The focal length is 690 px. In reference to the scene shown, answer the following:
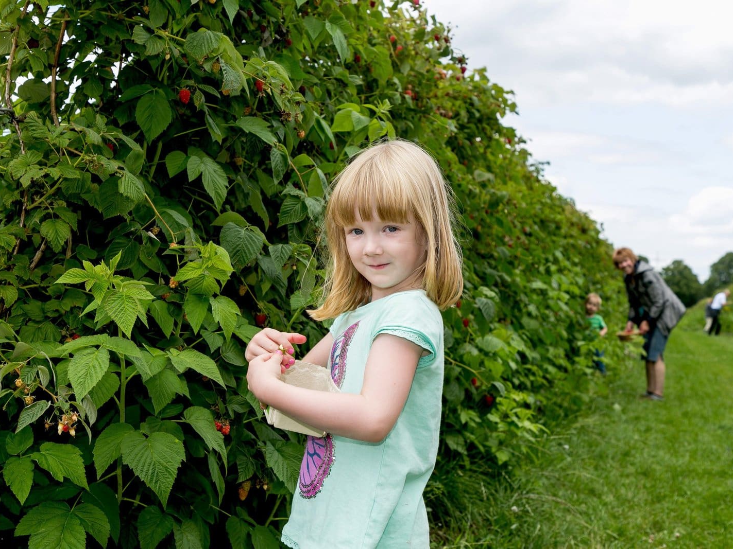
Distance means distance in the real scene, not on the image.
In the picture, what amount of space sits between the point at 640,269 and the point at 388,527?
651 cm

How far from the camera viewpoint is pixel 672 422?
19.8 ft

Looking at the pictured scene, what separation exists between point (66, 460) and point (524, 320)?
3.48 metres

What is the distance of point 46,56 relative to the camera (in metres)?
1.78

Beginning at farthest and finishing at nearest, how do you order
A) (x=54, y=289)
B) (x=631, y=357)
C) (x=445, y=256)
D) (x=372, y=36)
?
1. (x=631, y=357)
2. (x=372, y=36)
3. (x=54, y=289)
4. (x=445, y=256)

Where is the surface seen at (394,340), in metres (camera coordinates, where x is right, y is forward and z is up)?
(0.05, 1.19, -0.11)

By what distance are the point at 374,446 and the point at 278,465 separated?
0.53 meters

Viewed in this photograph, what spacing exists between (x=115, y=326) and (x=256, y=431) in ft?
1.48

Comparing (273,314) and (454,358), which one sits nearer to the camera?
(273,314)

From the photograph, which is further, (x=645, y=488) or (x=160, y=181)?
(x=645, y=488)

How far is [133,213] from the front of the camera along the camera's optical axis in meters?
1.75

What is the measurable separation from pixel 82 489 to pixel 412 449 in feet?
2.53

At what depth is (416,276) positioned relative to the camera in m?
1.36

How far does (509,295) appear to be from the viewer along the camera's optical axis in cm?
426

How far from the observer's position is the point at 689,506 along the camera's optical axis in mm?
3867

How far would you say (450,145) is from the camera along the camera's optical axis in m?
3.63

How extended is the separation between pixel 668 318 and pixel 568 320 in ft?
4.95

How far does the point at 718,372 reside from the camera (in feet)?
32.9

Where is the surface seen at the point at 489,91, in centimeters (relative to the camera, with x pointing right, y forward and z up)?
(66, 372, 99)

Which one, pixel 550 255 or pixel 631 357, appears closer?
pixel 550 255

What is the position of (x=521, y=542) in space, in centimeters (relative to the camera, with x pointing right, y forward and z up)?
(66, 295, -115)

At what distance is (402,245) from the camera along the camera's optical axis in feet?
4.27

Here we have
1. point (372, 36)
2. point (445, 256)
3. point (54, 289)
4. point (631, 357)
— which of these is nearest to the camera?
point (445, 256)
